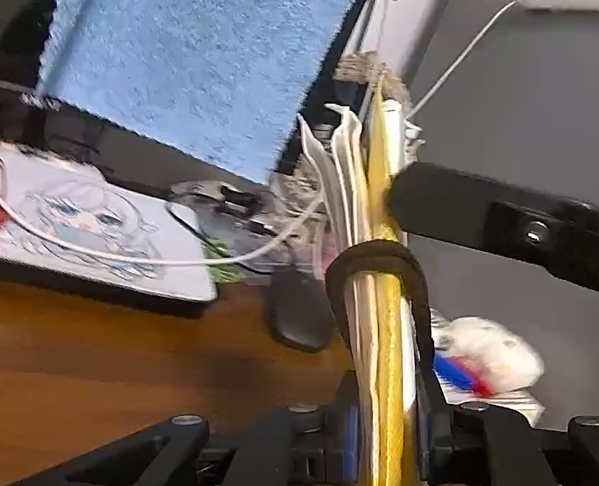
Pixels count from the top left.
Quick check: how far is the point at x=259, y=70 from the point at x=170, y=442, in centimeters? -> Somewhere around 49.8 cm.
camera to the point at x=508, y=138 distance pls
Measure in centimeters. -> It's about 52.3 cm away.
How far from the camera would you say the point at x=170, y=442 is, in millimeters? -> Depth: 88 mm.
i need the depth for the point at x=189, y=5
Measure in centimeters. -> Approximately 46.7 cm.
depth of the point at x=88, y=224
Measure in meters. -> About 0.403 m from the camera.
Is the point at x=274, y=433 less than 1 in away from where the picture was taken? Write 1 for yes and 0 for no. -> 0
